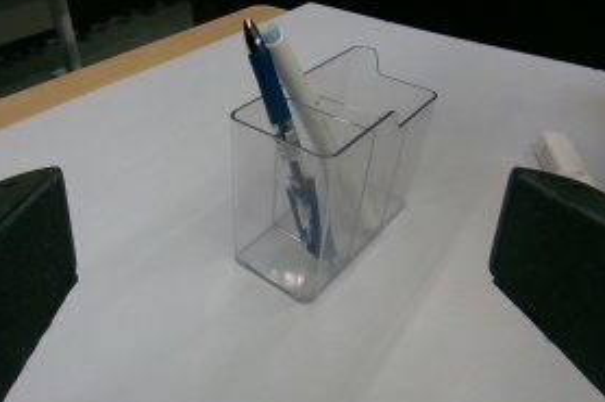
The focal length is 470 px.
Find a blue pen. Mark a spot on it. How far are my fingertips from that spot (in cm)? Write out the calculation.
Where the fingertips would meet: at (290, 217), depth ~ 11.2 cm
Blue pen: at (301, 192), depth ~ 22.9 cm
Forward = object depth - fingertip depth = 22.9 - 11.2 = 11.7 cm
Right of the fingertips ~ 1.6 cm
Down from the fingertips ~ -1.0 cm
Distance = sqrt(forward**2 + right**2 + down**2) = sqrt(11.7**2 + 1.6**2 + (-1.0)**2) = 11.9 cm
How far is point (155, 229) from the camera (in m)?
0.323
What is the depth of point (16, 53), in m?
2.104
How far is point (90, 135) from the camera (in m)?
0.414
